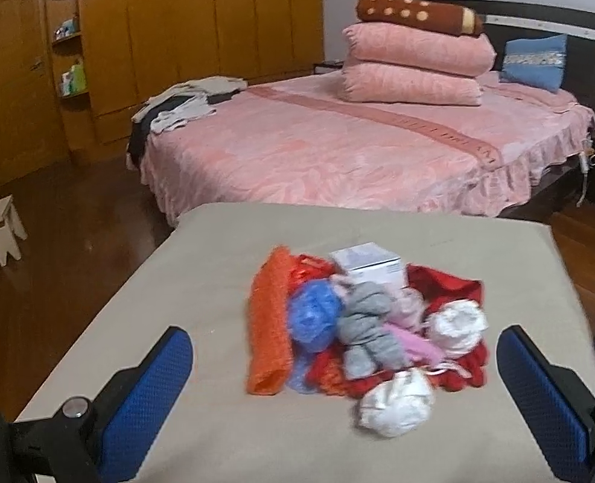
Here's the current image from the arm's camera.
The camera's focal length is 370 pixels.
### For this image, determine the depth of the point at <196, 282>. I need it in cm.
Roughly 46.7 cm from the viewpoint.

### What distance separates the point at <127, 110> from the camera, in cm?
272.7 cm.

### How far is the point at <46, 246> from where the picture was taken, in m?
That's 1.736 m.

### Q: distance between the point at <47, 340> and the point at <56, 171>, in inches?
roughly 91.7 in

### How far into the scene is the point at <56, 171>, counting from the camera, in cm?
Roughly 284.4 cm.

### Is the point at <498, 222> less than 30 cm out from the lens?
No

